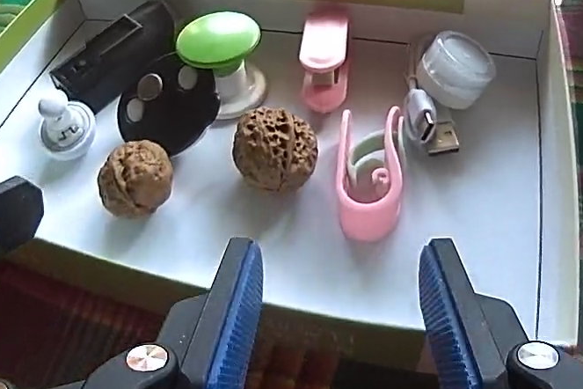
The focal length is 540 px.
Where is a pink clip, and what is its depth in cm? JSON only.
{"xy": [371, 165], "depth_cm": 17.9}
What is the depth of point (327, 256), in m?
0.172
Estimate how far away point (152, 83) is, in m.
0.194
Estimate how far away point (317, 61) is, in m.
0.200
